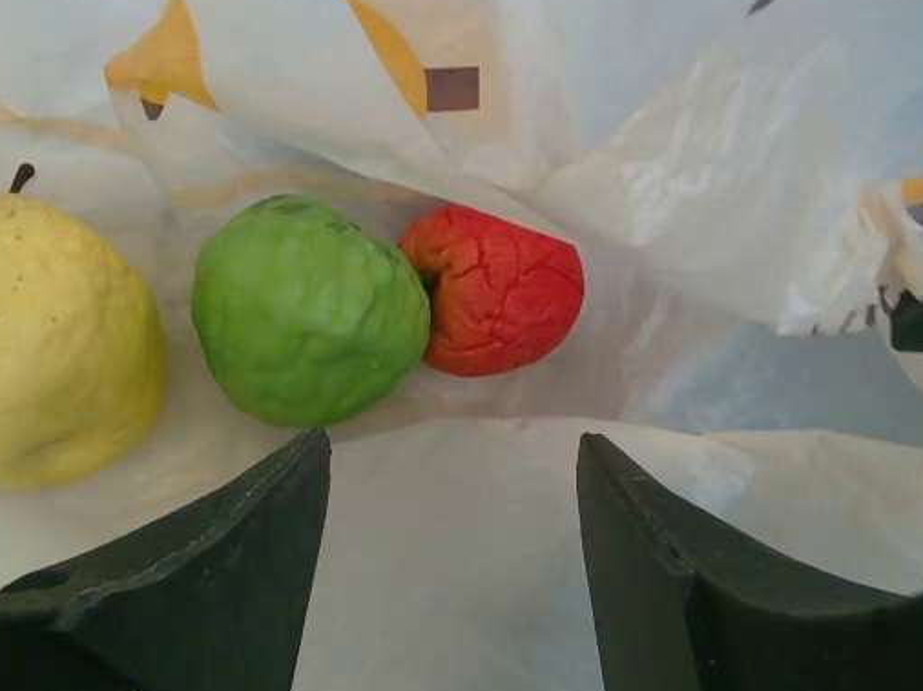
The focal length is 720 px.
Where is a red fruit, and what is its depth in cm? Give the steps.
Location: (504, 281)
Edges: (431, 298), (581, 266)
Apparent span = √((581 − 431)² + (298 − 266)²) = 153 px
Actual span ≈ 5.3 cm
Depth = focal length × actual span / apparent span = 720 × 5.3 / 153 = 24.9 cm
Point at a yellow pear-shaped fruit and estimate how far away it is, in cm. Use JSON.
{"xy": [30, 345], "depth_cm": 18.2}
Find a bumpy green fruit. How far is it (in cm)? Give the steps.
Location: (309, 309)
Edges: (240, 213), (368, 404)
Apparent span = √((368 − 240)² + (404 − 213)²) = 230 px
Actual span ≈ 7.0 cm
Depth = focal length × actual span / apparent span = 720 × 7.0 / 230 = 21.9 cm
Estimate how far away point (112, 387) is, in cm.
20.3
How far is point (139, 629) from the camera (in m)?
0.067
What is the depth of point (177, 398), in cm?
24.6
